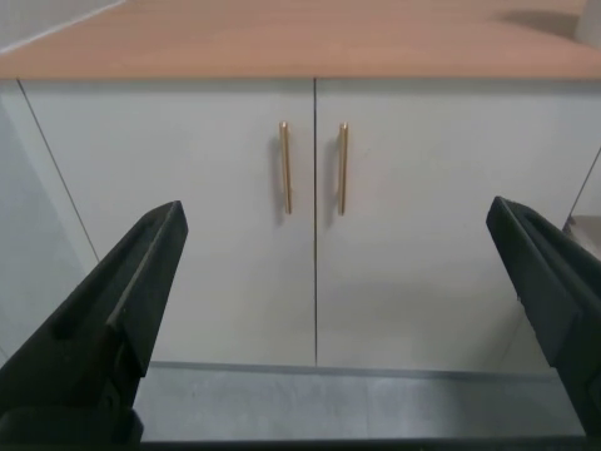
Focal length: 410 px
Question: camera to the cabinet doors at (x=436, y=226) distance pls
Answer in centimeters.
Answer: 65.5 centimeters

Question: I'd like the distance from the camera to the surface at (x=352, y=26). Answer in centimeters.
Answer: 67.5 centimeters

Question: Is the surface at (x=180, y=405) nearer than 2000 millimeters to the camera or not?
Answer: yep

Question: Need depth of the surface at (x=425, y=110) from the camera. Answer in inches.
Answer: 21.1 inches

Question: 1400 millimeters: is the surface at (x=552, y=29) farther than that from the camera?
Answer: nope

